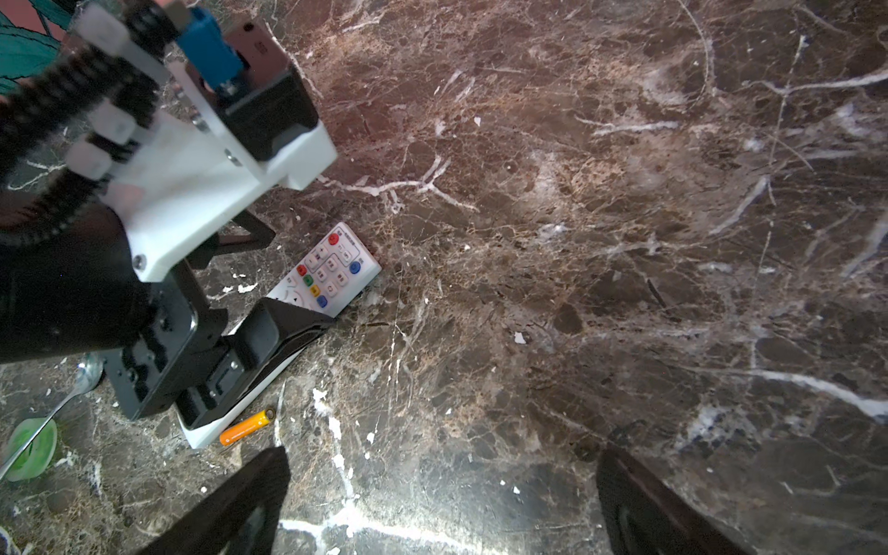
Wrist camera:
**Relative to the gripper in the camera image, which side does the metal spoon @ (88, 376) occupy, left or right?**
Left

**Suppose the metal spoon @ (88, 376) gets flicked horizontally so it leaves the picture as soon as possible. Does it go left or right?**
Left

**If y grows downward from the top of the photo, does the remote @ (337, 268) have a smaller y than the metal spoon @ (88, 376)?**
Yes

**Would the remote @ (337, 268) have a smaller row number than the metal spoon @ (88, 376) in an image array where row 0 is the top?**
Yes

